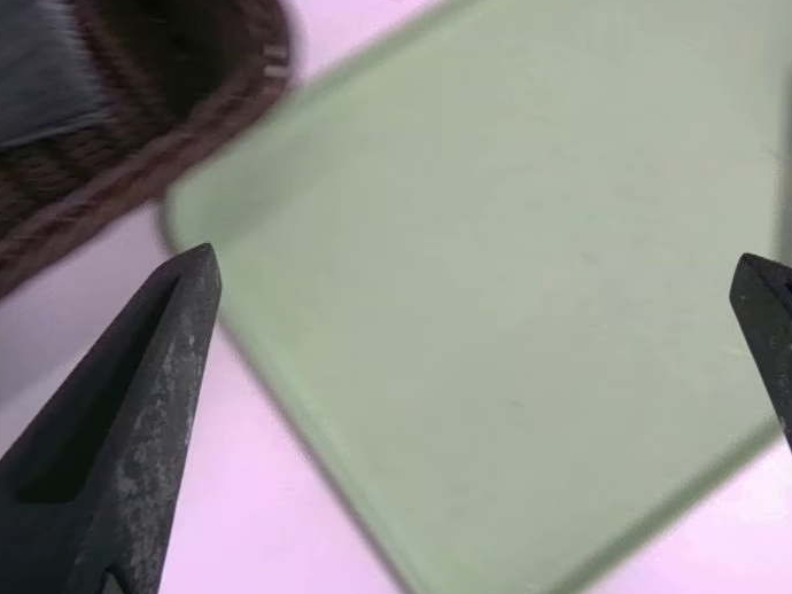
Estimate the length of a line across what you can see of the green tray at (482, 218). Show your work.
Physical span ≈ 27.1 cm
Edges: (448, 2), (768, 441)
Apparent span = √((768 - 448)² + (441 - 2)²) = 543 px
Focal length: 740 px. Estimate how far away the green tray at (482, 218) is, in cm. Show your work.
Depth = focal length · physical span / apparent span = 740 · 27.1 / 543 = 36.9 cm
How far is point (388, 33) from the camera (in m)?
0.369
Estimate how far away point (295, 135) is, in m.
0.358
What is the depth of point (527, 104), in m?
0.371
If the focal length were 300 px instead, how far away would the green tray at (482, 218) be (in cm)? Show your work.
Depth = focal length · physical span / apparent span = 300 · 27.1 / 543 = 15.0 cm
